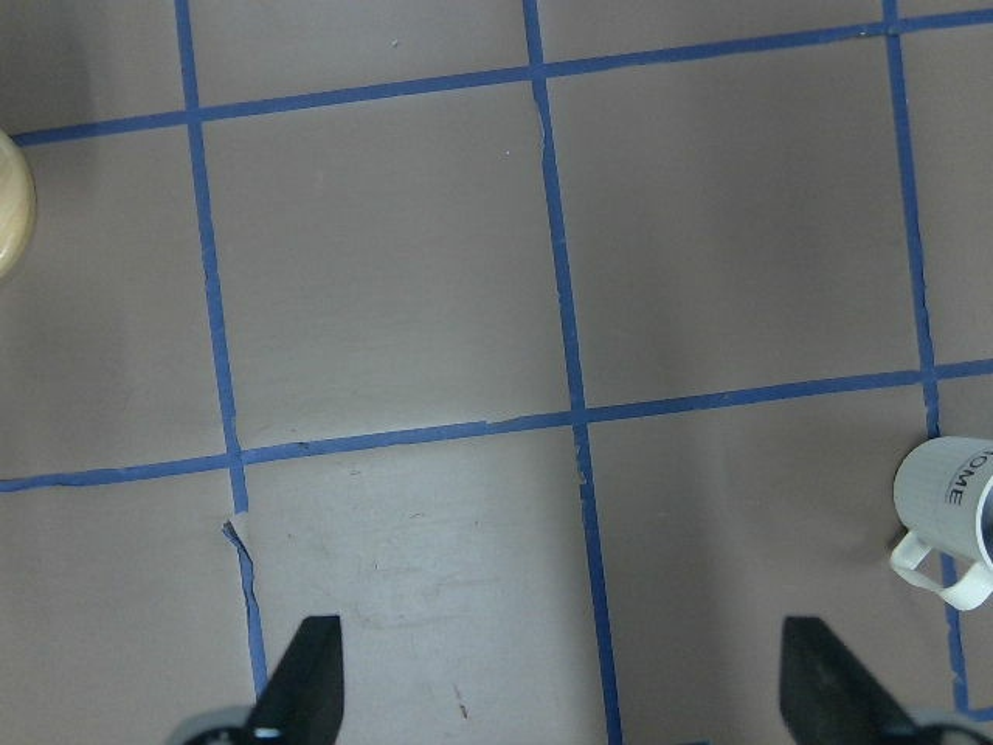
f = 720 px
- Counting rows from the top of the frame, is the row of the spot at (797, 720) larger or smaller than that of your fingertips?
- Larger.
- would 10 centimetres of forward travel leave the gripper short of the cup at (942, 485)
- Yes.
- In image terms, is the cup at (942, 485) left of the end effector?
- No.
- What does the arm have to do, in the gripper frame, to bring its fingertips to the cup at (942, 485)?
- 25.4 centimetres to the right, 4.0 centimetres down, 27.5 centimetres forward.
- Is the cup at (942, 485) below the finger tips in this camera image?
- No.
